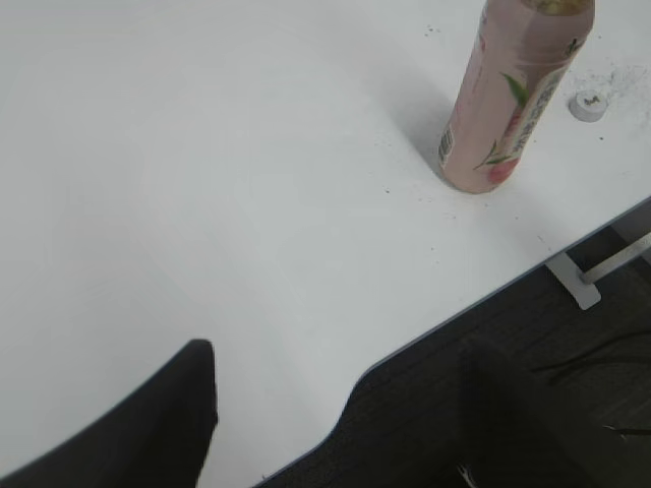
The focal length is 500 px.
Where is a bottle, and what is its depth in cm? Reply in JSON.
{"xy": [530, 40], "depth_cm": 27.2}
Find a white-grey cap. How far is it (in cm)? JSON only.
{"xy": [588, 106], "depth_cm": 42.2}
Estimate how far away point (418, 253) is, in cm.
35.9
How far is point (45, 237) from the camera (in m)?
0.36
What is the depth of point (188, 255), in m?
0.35
